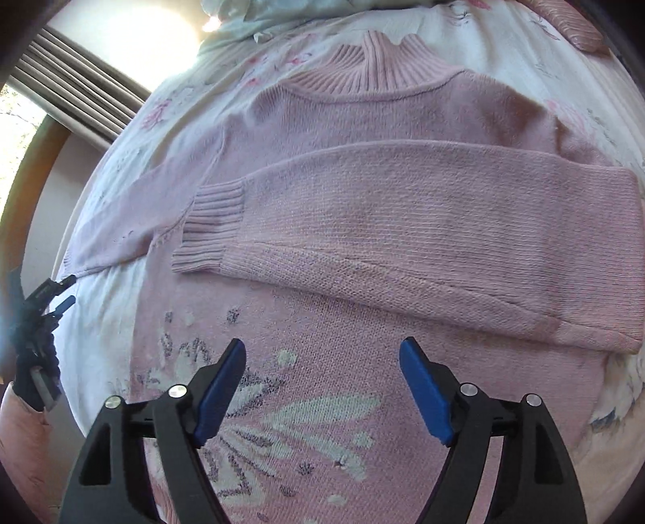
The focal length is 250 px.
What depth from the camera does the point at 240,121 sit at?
22.8cm

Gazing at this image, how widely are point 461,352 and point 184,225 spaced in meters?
0.265

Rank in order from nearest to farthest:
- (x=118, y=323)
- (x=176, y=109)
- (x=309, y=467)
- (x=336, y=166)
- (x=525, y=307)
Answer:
(x=525, y=307) → (x=309, y=467) → (x=336, y=166) → (x=118, y=323) → (x=176, y=109)

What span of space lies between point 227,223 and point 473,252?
0.639 ft

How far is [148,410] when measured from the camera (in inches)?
2.36

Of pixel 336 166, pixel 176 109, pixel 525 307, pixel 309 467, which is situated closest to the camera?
pixel 525 307

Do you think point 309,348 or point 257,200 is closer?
point 309,348

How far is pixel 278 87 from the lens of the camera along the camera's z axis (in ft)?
0.606

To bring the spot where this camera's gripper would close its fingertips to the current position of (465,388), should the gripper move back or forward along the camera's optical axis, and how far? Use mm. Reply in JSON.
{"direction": "back", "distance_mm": 59}

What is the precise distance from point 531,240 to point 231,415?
0.821ft

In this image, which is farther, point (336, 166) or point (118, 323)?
point (118, 323)

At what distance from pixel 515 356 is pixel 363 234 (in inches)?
5.06

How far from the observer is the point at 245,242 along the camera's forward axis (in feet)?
0.625

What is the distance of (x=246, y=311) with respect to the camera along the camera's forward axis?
7.00 inches

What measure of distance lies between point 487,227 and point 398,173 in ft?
0.235

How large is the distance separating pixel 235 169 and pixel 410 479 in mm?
300

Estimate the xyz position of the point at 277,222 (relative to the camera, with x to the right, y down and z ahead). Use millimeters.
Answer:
(-35, -40, 185)

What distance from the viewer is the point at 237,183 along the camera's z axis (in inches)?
8.36

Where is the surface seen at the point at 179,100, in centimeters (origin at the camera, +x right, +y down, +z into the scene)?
(-30.3, -37.0, 36.0)

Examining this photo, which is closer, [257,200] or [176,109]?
[257,200]

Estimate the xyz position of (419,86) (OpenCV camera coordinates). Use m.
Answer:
(0.078, -0.151, 0.144)

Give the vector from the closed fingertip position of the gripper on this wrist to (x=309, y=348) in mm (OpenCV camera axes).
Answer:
(-10, 11, 26)

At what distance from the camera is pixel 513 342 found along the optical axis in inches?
4.46

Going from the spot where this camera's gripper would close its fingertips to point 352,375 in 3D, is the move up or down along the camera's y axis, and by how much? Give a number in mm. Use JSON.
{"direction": "down", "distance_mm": 25}

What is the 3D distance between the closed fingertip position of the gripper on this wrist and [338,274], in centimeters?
4.7

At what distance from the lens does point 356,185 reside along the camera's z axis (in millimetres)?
167

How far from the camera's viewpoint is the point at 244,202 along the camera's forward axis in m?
0.204
